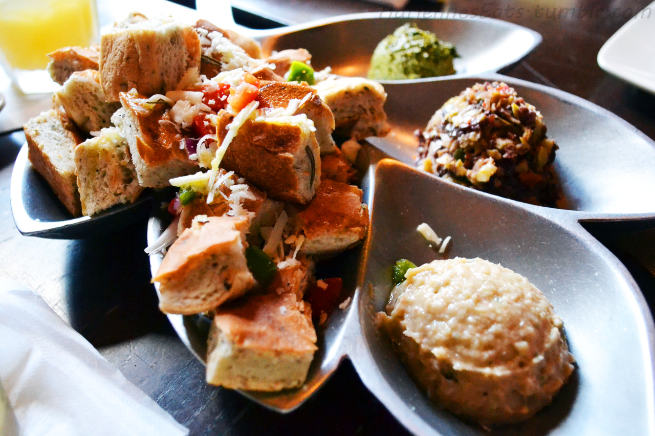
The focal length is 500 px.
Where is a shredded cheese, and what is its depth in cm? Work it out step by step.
Location: (276, 236)
Endpoints: (268, 255), (284, 211)
Apparent size = sqrt((284 - 268)^2 + (255 - 211)^2) = 47 px
Physical size: about 1.6 cm
Distance from the camera = focal length * physical size / apparent size = 500 * 1.6 / 47 = 17.0 cm
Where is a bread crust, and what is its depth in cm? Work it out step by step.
Location: (261, 344)
Endpoints: (207, 367), (310, 321)
Apparent size = sqrt((310 - 207)^2 + (367 - 321)^2) = 113 px
Physical size: about 3.2 cm
Distance from the camera = focal length * physical size / apparent size = 500 * 3.2 / 113 = 14.2 cm
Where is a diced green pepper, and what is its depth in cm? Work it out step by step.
Location: (260, 265)
Endpoints: (249, 246), (270, 282)
Apparent size = sqrt((270 - 249)^2 + (282 - 246)^2) = 42 px
Physical size: about 1.3 cm
Distance from the camera = focal length * physical size / apparent size = 500 * 1.3 / 42 = 15.5 cm
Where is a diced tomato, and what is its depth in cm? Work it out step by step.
Location: (324, 297)
Endpoints: (311, 317), (341, 278)
Apparent size = sqrt((341 - 311)^2 + (317 - 278)^2) = 49 px
Physical size: about 1.7 cm
Distance from the camera = focal length * physical size / apparent size = 500 * 1.7 / 49 = 17.3 cm
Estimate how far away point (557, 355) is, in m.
0.159
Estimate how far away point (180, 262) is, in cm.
13.9
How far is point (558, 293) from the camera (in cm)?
18.4
